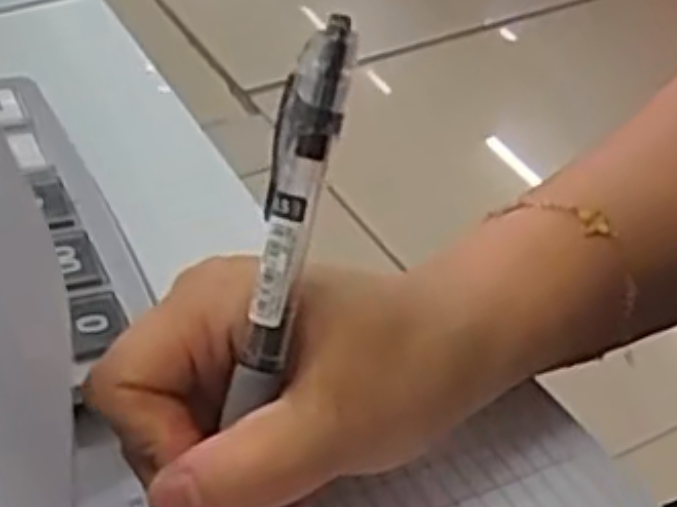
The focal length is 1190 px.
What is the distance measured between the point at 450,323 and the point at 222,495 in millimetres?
72

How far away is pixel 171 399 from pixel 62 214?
0.115 m

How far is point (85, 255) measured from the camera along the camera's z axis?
1.171 feet

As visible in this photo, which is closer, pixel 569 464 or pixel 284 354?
pixel 284 354

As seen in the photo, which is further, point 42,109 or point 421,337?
point 42,109

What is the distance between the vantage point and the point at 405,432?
11.13 inches

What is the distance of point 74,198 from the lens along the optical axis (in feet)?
1.241

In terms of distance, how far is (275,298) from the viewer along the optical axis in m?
0.266

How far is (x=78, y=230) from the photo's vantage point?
36.4 centimetres

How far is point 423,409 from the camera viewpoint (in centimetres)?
28.6

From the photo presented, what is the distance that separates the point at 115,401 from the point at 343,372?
0.171 feet

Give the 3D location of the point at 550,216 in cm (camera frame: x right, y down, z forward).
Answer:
(5.9, -1.0, 33.2)

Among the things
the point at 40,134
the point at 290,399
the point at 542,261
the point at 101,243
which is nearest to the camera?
the point at 290,399

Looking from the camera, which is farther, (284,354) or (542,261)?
(542,261)

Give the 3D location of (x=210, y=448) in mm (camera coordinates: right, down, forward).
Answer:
(-28, 43, 263)

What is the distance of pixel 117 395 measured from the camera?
26.9 centimetres

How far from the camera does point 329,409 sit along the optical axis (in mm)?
269

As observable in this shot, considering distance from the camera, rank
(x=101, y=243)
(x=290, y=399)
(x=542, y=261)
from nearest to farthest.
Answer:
1. (x=290, y=399)
2. (x=542, y=261)
3. (x=101, y=243)

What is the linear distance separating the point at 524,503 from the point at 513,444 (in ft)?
0.063

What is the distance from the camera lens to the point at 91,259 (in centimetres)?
35.6

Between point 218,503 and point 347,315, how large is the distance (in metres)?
0.053

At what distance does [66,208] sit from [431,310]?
0.445 feet

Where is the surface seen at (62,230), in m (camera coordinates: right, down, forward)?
(-0.084, -0.007, 0.361)
